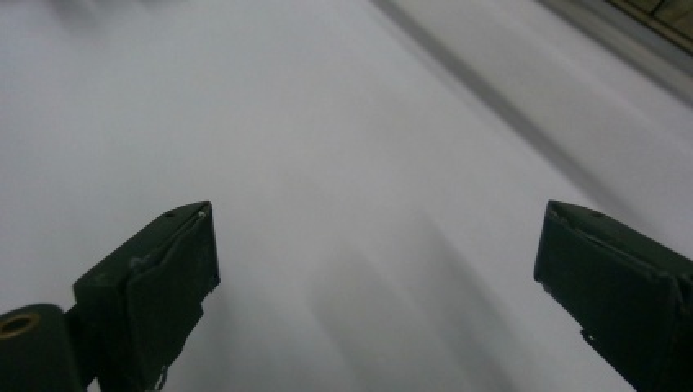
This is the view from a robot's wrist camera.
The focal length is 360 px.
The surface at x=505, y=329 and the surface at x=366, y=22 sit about 6.4 inches from each other.
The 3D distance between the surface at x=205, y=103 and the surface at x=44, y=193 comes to 3.1 inches.
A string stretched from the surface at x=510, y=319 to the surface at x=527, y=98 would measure 4.0 inches.
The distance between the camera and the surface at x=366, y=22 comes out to 7.5 inches.
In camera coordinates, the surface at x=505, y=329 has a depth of 5.1 inches.
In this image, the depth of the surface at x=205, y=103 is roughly 6.8 inches.
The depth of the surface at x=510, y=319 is 5.2 inches.
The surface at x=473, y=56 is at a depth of 7.0 inches.
